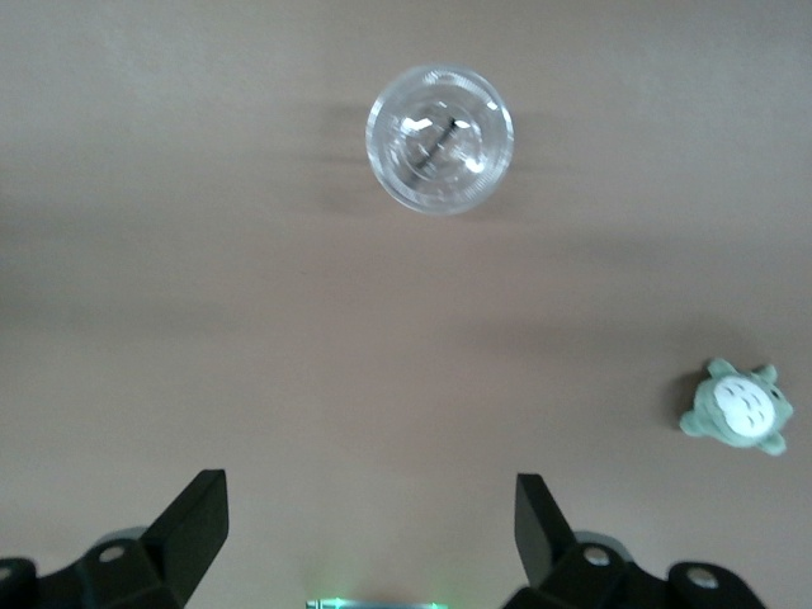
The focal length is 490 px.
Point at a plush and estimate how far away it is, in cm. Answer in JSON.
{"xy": [742, 411], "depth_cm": 49.9}
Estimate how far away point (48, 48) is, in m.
0.442
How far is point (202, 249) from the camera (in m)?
0.505
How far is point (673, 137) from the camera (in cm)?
47.0
